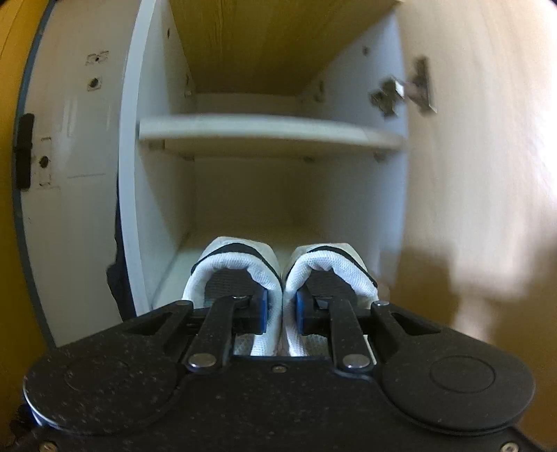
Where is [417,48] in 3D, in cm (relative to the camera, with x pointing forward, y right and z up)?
(18.0, 13.1, 17.6)

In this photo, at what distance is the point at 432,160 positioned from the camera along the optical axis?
19.8cm

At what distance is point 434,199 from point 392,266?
3.82 inches

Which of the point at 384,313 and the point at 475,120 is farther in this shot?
the point at 475,120

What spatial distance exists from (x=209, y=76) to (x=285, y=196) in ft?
1.111

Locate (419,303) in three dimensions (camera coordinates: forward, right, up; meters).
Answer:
(0.224, 0.136, -0.072)

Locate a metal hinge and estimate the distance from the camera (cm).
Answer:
(400, 90), 22.0 cm

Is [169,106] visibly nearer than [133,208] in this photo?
No

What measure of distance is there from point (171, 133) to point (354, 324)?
0.722 ft

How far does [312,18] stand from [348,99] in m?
0.134

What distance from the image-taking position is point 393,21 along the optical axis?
19.8 cm

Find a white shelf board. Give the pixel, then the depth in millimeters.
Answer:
(272, 132), 237 millimeters

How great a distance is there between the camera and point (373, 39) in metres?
0.245

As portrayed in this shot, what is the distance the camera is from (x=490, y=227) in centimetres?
14.4

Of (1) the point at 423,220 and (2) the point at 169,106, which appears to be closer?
(1) the point at 423,220

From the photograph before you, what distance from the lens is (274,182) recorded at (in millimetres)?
623

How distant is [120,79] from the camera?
2.390ft

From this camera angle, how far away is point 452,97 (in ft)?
0.519

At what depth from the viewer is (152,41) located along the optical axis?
18.8 cm
